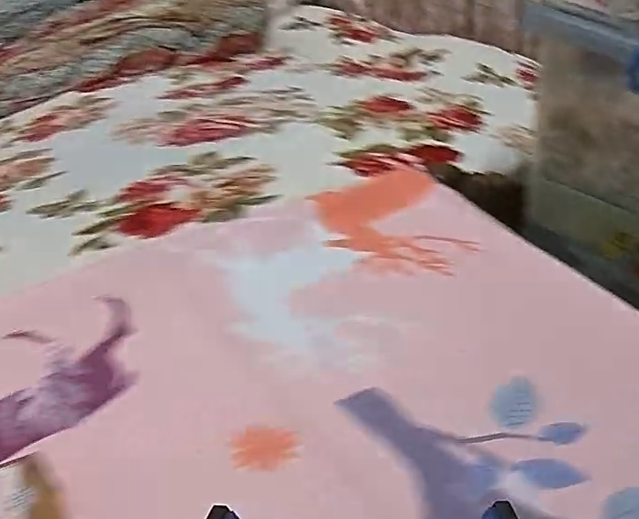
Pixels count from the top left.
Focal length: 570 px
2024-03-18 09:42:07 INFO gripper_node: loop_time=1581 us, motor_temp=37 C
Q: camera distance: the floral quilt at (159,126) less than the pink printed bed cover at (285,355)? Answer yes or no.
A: no
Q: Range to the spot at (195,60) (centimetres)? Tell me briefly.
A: Estimated at 137.3 cm.
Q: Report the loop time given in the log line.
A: 1581 us
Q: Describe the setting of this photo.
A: Indoors, apparently on a bed
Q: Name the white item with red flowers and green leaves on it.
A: A floral bed covering
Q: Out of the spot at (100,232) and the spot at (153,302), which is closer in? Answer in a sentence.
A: Pretty sure it's the spot at (153,302).
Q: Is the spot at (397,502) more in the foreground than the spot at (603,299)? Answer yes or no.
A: yes
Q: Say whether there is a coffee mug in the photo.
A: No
